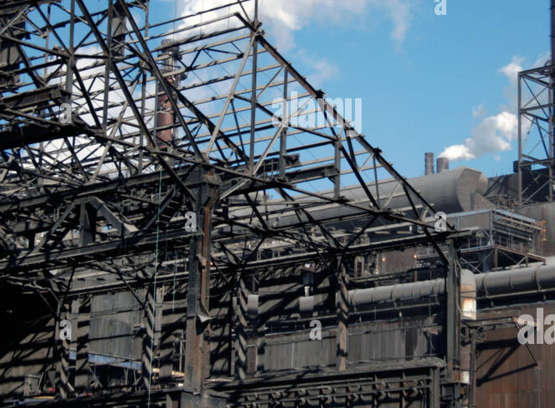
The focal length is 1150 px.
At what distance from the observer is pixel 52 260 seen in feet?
102

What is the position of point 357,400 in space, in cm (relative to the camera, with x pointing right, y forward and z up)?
(225, 3222, -548)

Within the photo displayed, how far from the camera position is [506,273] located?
49467mm

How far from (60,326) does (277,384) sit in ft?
26.3

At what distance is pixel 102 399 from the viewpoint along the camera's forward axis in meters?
31.4

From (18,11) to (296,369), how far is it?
15.5 m

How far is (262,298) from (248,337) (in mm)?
1333

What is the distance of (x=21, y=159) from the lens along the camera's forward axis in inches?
1280

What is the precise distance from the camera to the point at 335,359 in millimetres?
35958

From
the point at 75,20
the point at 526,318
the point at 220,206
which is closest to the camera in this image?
the point at 75,20

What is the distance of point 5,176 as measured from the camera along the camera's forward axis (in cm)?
3508

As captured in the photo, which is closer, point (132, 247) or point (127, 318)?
point (132, 247)

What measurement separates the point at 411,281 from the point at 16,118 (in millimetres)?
30822

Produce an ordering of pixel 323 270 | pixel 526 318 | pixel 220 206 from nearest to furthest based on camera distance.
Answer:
pixel 220 206
pixel 323 270
pixel 526 318

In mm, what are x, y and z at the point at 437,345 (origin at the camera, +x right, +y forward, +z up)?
(5434, 39182, -4804)

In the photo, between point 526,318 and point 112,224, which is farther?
point 526,318

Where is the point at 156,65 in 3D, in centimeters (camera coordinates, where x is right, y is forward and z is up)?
(-276, 2610, 315)

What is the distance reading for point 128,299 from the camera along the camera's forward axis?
129ft

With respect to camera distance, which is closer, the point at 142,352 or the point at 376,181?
the point at 376,181

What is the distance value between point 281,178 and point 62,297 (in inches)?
475

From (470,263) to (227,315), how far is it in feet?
63.0

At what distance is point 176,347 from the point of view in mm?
37216

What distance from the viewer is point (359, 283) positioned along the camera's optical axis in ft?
169
